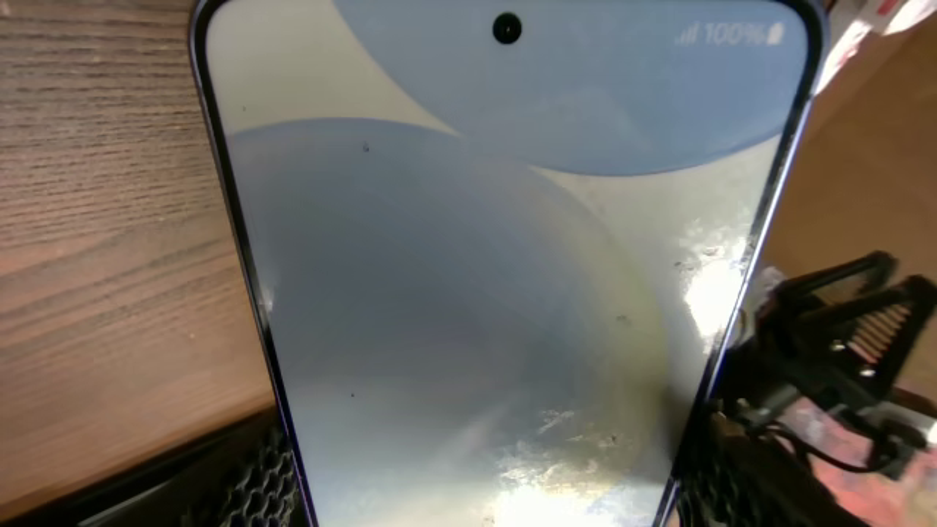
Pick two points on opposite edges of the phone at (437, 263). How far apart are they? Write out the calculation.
Real size ≈ 7.4 cm
Edge pixels: (243, 263), (751, 263)
Apparent size = 751 - 243 = 508 px
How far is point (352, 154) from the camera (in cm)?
6.2
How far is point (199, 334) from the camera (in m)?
0.24
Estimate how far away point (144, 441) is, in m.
0.29
